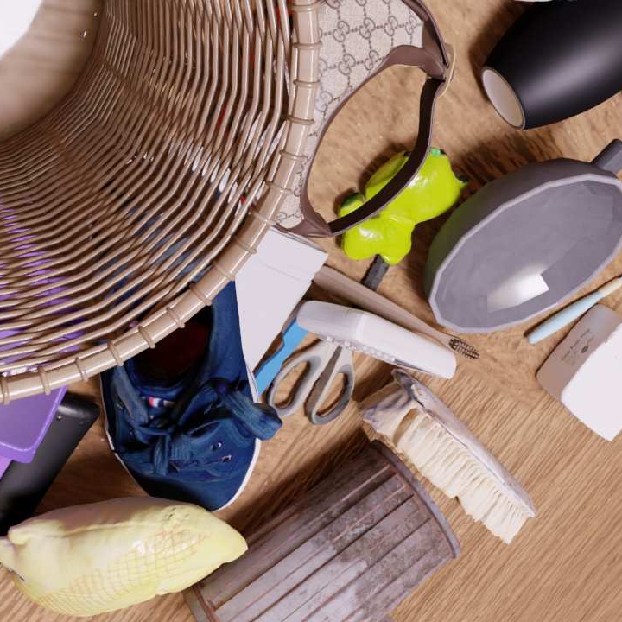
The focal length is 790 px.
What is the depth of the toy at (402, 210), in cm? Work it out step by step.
Opposite edges: (446, 155), (345, 255)
Real size across the view ≈ 10.2 cm
Size in pixels = √((446 − 345)² + (255 − 155)²) = 142 px
Depth = focal length × real size / size in pixels = 790 × 10.2 / 142 = 56.7 cm
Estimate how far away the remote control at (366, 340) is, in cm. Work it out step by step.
Opposite edges: (299, 308), (456, 366)
Real size across the view ≈ 12.5 cm
Size in pixels = √((456 − 299)² + (366 − 308)²) = 167 px
Depth = focal length × real size / size in pixels = 790 × 12.5 / 167 = 59.1 cm
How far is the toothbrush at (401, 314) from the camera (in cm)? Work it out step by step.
Opposite edges: (316, 273), (479, 358)
Real size across the view ≈ 14.2 cm
Size in pixels = √((479 − 316)² + (358 − 273)²) = 184 px
Depth = focal length × real size / size in pixels = 790 × 14.2 / 184 = 61.0 cm
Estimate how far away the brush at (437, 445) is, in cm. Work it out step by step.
Opposite edges: (371, 394), (529, 519)
Real size across the view ≈ 18.3 cm
Size in pixels = √((529 − 371)² + (519 − 394)²) = 201 px
Depth = focal length × real size / size in pixels = 790 × 18.3 / 201 = 71.9 cm
